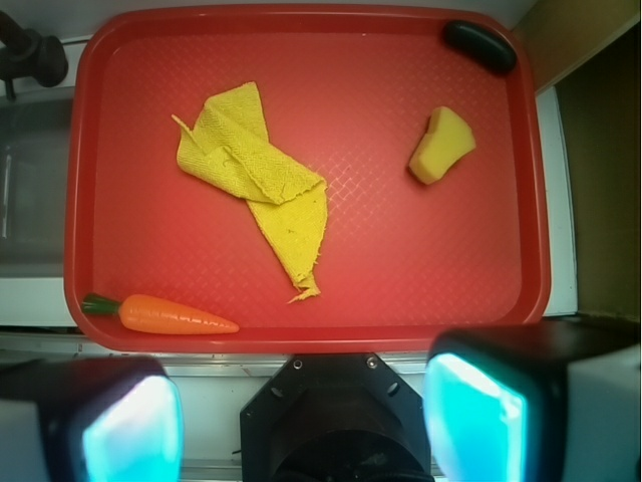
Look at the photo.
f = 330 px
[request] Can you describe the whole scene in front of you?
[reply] I see a red tray holding a twisted yellow cloth, a carrot, a yellow sponge-like piece and a dark, smooth oblong object. Part of a sink and tap is visible on the left. My gripper is at the bottom of the view, with a bright blue glow on both sides.
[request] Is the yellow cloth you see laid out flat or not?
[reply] No, twisted and crumpled
[request] Tell me the distance from the camera to the yellow woven cloth @ (255, 171).
[reply] About 28.0 centimetres.
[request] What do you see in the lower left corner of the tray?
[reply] It is an orange carrot with a green top.
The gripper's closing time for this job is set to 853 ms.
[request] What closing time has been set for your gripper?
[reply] My gripper's closing time is set to 853 ms.
